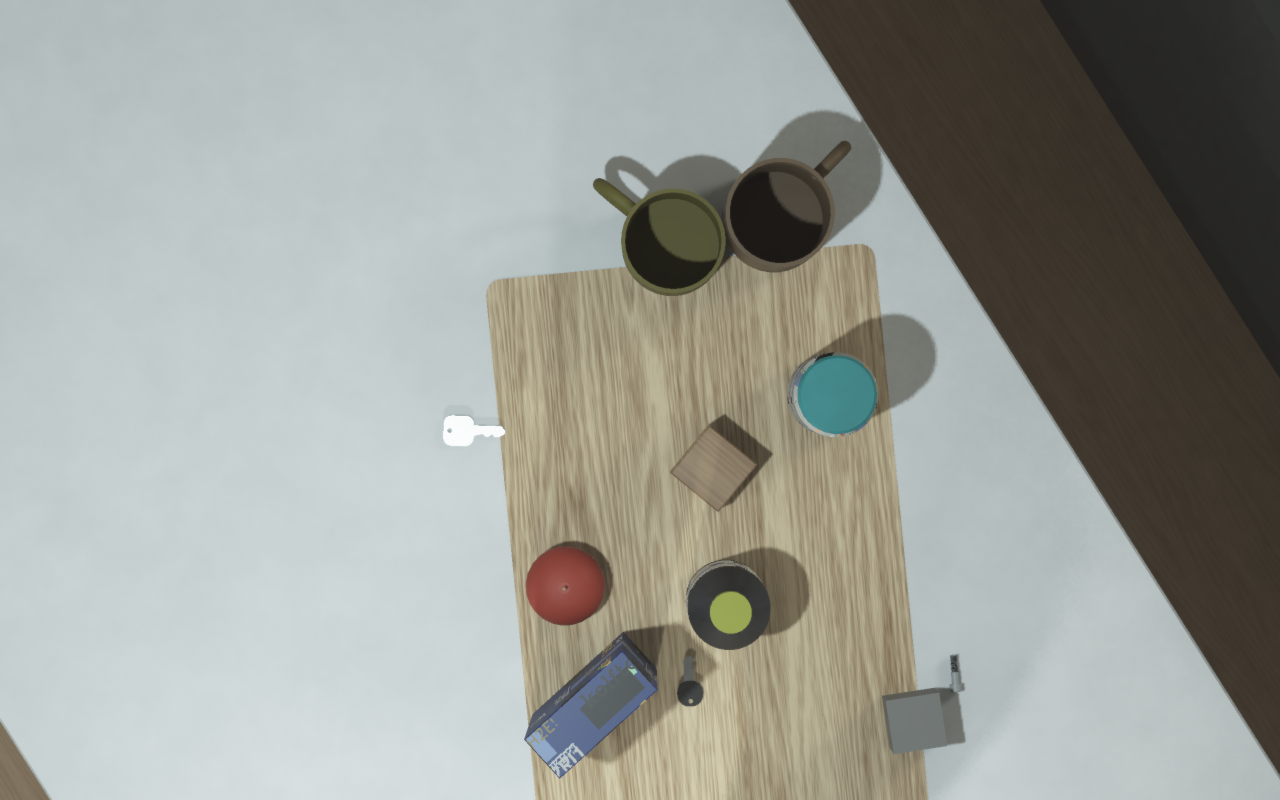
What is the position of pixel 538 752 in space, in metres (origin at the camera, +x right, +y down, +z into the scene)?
(-0.072, 0.250, 2.319)

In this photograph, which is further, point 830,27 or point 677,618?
point 830,27

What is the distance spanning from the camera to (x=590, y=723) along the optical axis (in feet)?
7.61

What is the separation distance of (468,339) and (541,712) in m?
0.29

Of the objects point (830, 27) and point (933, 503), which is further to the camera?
point (830, 27)

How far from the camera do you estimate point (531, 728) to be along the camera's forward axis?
7.743ft

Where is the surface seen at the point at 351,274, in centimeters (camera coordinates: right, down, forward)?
(-22.1, -9.6, 249.8)

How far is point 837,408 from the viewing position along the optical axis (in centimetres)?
236.5

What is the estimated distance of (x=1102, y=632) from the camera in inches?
98.41

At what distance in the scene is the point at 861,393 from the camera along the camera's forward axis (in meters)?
2.37

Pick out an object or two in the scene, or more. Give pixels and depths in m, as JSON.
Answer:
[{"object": "bottle", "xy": [727, 605], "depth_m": 2.351}, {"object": "jar", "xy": [832, 394], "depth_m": 2.365}]

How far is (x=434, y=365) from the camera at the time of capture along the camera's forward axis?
98.38 inches

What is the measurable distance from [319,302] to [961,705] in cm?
58.0

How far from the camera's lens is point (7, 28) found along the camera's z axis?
2.50m

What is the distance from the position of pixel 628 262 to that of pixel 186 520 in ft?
1.31

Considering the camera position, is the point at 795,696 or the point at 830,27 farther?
the point at 830,27

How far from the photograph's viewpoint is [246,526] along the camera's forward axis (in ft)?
8.20

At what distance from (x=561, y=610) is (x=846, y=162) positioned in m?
0.41
